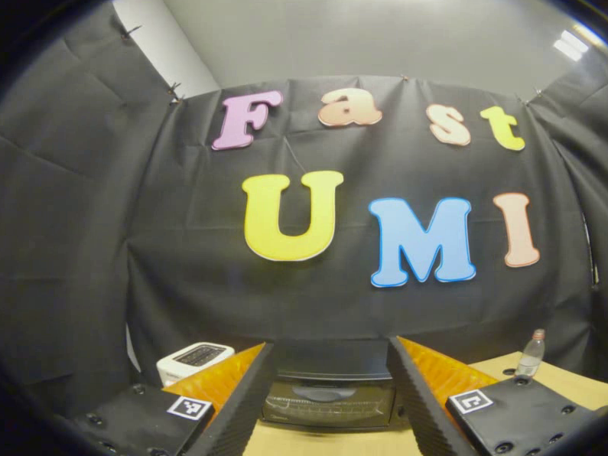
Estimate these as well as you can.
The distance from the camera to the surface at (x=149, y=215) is 861mm.
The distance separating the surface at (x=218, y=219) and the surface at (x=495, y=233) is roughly 1015mm.
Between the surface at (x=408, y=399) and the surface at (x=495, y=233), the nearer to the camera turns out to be the surface at (x=408, y=399).
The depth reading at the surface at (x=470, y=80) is 1466mm.
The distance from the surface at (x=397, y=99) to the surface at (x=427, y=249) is 775mm.
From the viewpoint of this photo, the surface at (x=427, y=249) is 726mm away.
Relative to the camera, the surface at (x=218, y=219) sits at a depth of 847mm.
